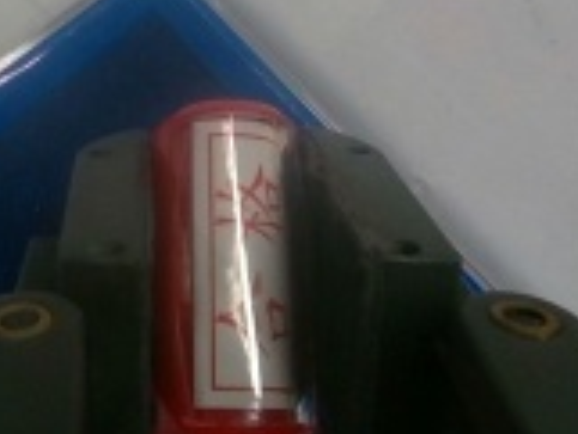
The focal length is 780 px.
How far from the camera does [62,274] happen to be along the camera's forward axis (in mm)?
73

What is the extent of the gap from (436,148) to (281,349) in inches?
3.78

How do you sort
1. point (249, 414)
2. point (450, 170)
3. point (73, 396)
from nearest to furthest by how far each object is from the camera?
point (73, 396) → point (249, 414) → point (450, 170)

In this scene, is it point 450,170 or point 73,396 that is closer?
point 73,396

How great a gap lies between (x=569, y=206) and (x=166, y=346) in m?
0.12

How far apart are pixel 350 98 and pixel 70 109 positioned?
6.3 cm

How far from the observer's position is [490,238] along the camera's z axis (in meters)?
0.17

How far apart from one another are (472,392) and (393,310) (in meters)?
0.01

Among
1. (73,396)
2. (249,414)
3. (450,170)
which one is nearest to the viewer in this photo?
(73,396)

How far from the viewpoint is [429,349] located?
0.259 feet

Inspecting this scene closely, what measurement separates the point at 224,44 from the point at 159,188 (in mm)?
59

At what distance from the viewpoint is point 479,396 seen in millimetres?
70

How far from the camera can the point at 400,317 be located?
77mm

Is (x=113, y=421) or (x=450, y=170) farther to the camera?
(x=450, y=170)

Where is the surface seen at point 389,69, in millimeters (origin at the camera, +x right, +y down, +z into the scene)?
(21, -32, 174)

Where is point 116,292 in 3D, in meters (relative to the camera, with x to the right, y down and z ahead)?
(-0.017, 0.007, 0.074)

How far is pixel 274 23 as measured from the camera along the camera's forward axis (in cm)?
16.8

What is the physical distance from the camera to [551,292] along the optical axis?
0.17 meters

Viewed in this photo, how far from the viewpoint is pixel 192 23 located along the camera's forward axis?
0.14 metres

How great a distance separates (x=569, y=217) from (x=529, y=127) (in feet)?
0.07

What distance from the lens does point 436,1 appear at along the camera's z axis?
0.598 feet

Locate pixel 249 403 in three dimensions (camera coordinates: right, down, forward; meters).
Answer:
(-0.005, 0.020, 0.084)
